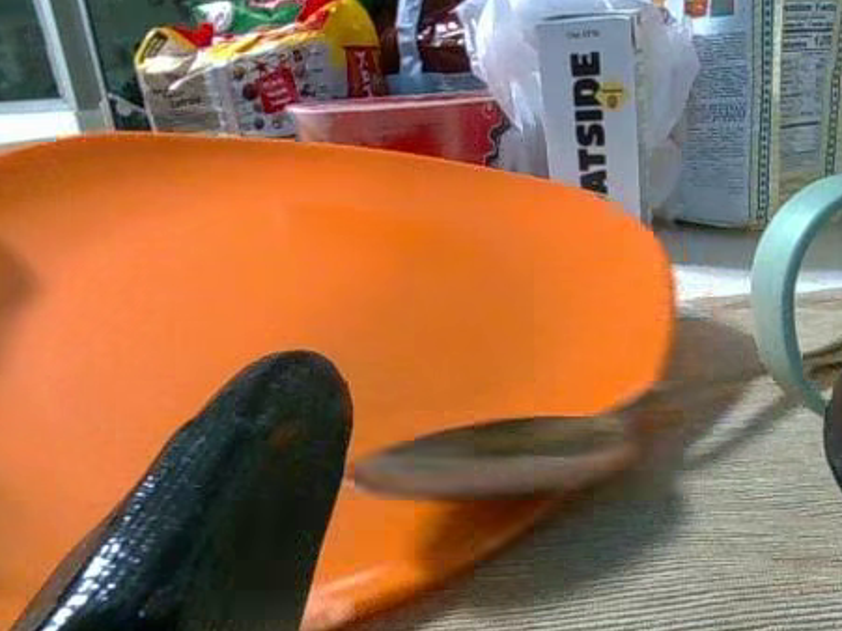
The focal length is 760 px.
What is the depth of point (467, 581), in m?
0.141
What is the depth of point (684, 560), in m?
0.144
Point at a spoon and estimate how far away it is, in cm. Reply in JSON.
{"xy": [497, 454], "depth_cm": 15.4}
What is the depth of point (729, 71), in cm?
37.9
